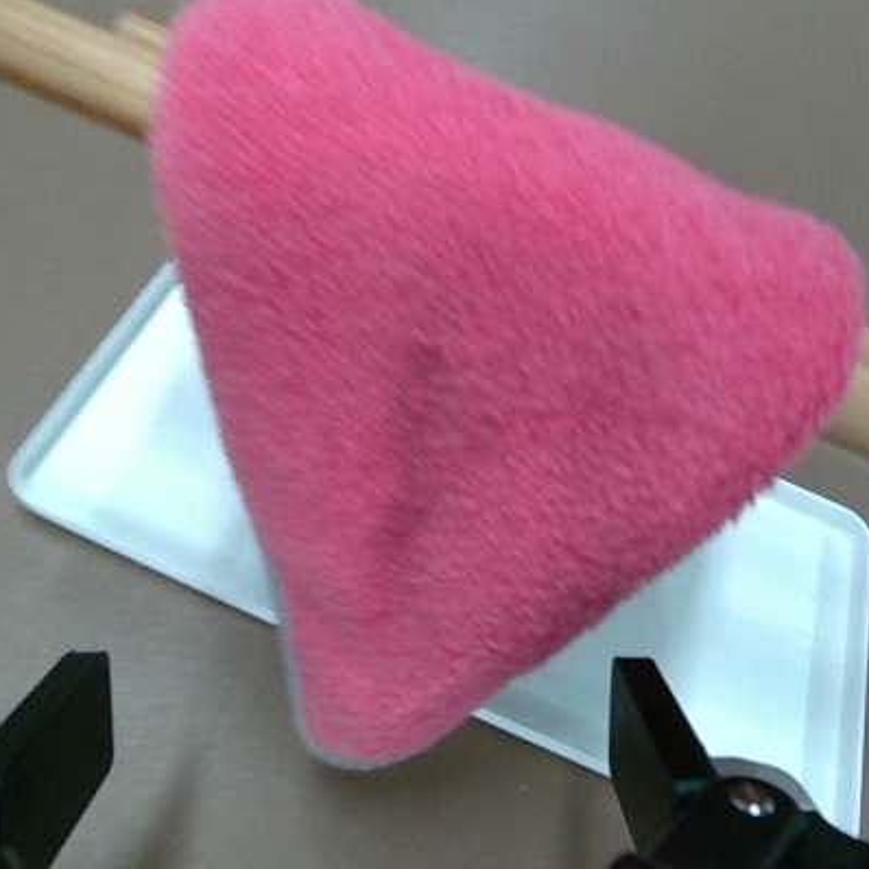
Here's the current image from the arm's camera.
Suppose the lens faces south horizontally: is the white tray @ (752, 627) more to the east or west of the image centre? west
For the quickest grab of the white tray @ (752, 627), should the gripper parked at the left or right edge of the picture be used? right
